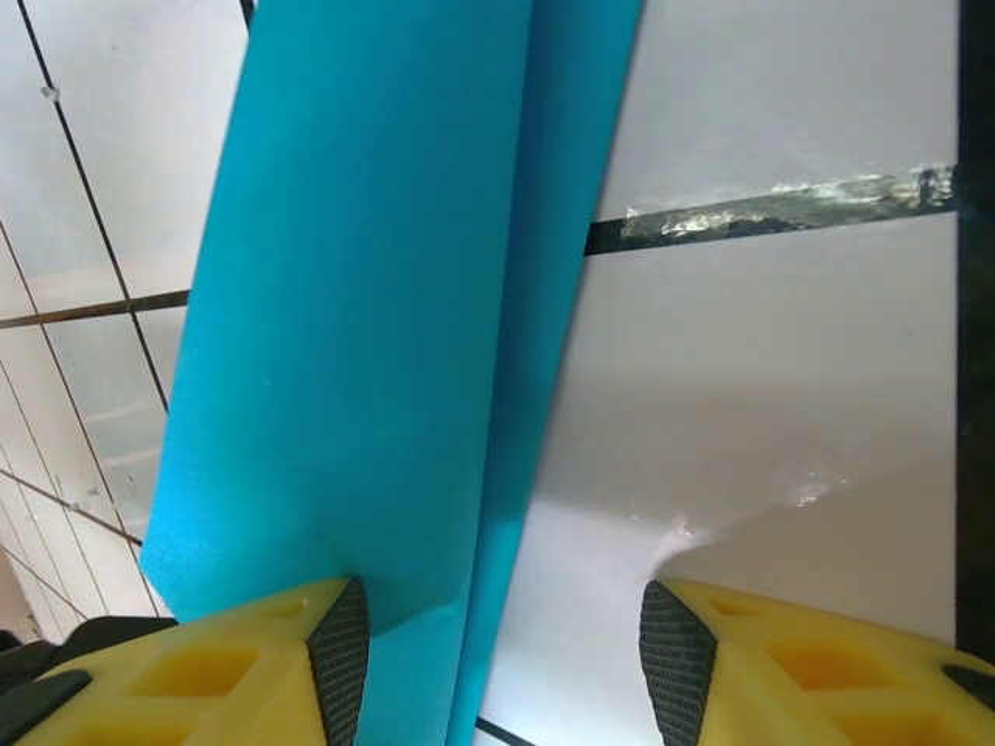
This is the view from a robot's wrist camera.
Input: Left or right: where is the teal paper at <322, 457> relative to the jaws?
Output: left
Input: Along the approach direction, how far is the teal paper at <322, 457> past the fingertips (inches)?
Output: ~0.3 in
Input: on the wrist cam picture how far up or down is the teal paper at <322, 457> from where the fingers aim
I need it in inches.
Output: up: 0.8 in
